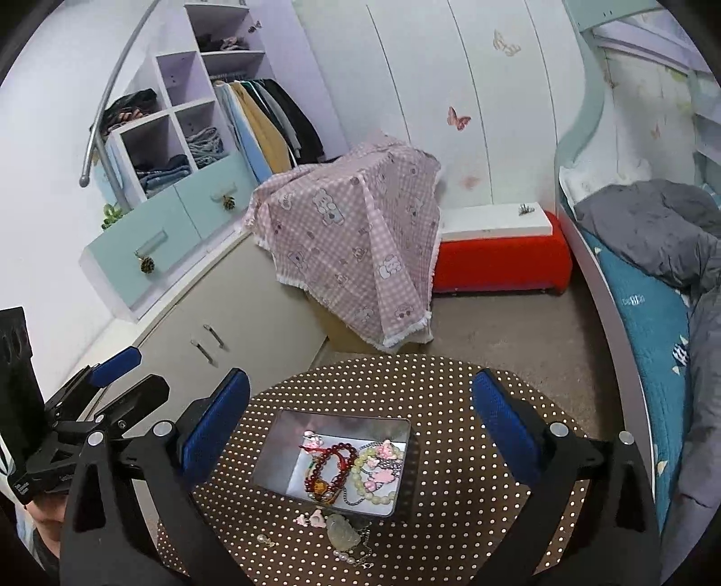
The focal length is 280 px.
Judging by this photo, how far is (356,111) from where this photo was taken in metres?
1.237

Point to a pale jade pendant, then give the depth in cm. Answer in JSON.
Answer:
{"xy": [343, 530], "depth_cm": 19.7}

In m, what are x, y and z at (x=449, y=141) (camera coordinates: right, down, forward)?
(0.457, -0.772, 1.202)

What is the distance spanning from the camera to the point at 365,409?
31.9 centimetres

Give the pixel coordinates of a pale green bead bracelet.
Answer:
(374,481)

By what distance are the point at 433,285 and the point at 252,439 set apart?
120.0cm

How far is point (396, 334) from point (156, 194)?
95.0 centimetres

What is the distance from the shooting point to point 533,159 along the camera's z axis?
1.081 meters

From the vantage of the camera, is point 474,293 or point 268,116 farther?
point 474,293

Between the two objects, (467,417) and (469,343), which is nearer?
(467,417)

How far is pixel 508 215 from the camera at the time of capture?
1.181m

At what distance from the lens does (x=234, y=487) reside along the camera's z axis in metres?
0.266

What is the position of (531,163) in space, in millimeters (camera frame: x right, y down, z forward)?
(874, -664, 1100)

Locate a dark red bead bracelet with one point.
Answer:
(328, 469)

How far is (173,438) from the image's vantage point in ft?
0.197

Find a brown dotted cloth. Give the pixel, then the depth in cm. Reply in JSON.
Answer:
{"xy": [455, 456], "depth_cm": 23.6}

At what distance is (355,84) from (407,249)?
0.947 meters

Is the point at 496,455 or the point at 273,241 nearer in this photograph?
the point at 496,455

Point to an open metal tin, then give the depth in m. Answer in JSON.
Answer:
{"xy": [273, 446], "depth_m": 0.248}

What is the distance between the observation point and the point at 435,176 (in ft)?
3.950

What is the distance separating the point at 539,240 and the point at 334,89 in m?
1.260

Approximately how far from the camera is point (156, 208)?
684mm
